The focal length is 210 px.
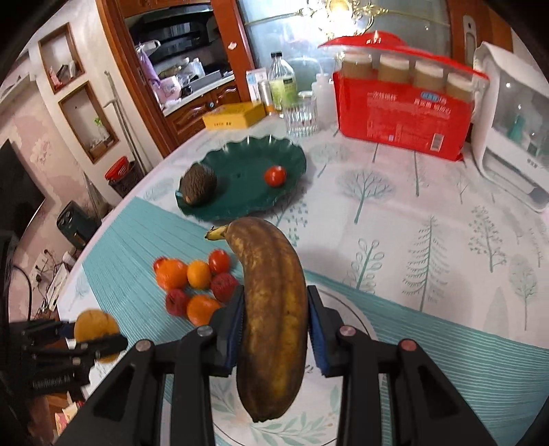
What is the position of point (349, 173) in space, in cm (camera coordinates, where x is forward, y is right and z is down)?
(32.9, 12.6, -10.6)

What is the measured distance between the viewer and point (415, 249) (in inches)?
8.77

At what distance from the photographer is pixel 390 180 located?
303 millimetres

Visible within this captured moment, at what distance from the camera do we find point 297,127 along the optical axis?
0.425 metres

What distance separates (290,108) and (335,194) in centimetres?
23.8

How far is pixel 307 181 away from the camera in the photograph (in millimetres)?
336

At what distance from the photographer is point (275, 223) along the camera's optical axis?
11.56 inches

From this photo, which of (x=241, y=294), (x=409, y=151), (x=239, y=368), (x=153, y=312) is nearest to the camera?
(x=239, y=368)

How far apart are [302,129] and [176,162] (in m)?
0.338

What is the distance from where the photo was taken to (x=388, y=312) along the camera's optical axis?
18.9 cm

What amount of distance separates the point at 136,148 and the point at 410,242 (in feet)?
5.400

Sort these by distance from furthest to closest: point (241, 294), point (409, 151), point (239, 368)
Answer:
point (409, 151), point (241, 294), point (239, 368)

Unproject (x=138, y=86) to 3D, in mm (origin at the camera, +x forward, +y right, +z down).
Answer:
(773, -782, -854)

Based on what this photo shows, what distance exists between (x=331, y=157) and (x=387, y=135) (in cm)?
13.4

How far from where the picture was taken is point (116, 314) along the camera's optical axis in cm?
24.8

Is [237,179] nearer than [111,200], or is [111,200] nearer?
[237,179]

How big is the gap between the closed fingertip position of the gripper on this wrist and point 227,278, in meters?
0.113

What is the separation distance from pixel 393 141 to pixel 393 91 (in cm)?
11.6

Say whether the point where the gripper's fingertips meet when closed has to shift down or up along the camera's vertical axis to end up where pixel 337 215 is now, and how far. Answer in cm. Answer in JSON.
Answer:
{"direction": "up", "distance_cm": 6.5}

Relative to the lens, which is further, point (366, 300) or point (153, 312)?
point (153, 312)

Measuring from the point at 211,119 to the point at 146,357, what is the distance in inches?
26.09

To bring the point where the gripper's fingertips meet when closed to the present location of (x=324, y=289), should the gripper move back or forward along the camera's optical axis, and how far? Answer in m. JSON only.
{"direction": "forward", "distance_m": 0.093}

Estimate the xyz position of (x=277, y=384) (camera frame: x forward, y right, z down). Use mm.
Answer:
(74, 1, 63)

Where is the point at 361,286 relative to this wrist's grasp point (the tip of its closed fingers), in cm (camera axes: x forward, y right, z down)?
(8.5, 9.4, 2.0)

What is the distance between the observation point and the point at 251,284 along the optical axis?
10.6 centimetres

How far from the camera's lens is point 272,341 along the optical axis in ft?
0.272

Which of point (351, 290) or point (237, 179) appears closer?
point (351, 290)
